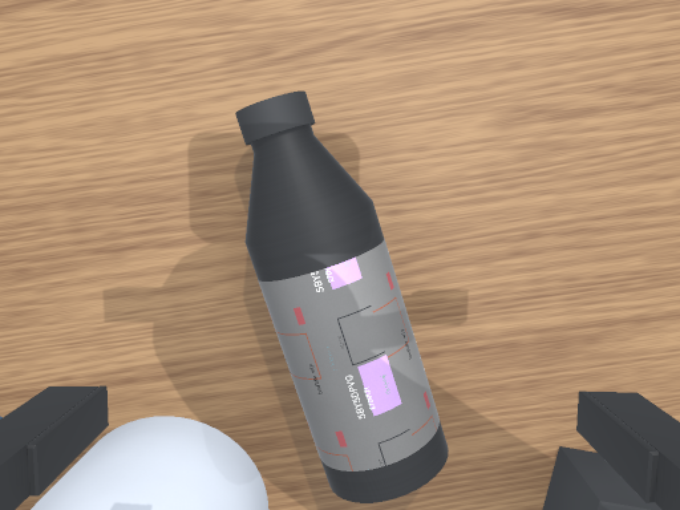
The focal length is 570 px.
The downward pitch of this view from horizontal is 80°.
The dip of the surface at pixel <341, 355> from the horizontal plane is 3°.
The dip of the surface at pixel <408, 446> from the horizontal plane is 26°.
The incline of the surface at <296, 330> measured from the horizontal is 35°.
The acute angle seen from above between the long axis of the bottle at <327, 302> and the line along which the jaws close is 72°.
